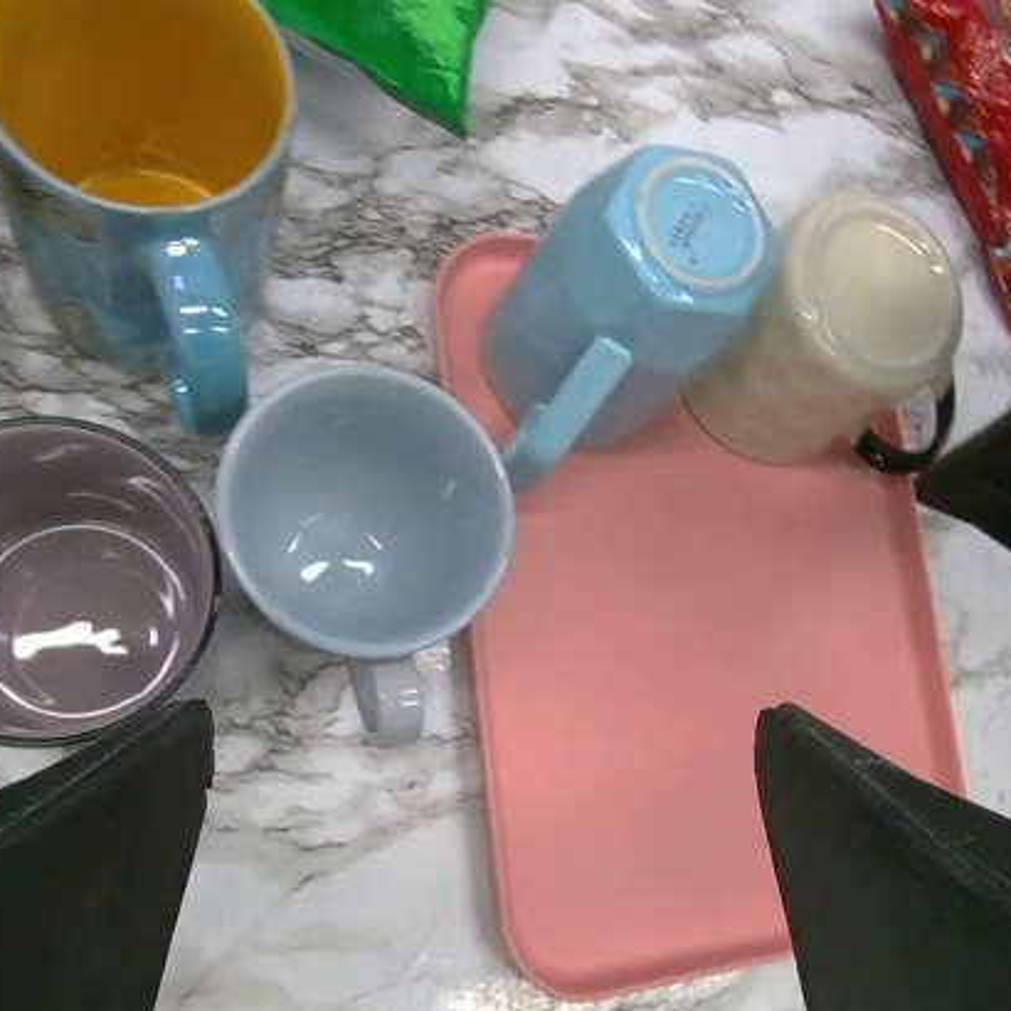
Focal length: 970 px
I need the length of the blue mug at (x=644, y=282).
Around 12.4 cm long.
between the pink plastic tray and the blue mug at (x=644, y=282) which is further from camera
Looks like the pink plastic tray.
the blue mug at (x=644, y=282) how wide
7.1 cm wide.
